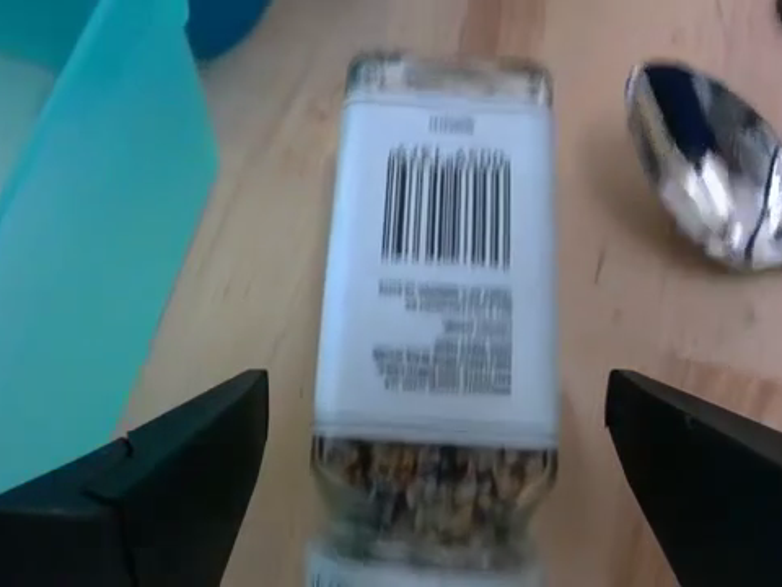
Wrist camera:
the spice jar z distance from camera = 3.6 inches
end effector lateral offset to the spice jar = 0.1 inches left
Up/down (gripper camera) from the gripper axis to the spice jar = up
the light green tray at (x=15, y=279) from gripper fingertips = 3.0 inches
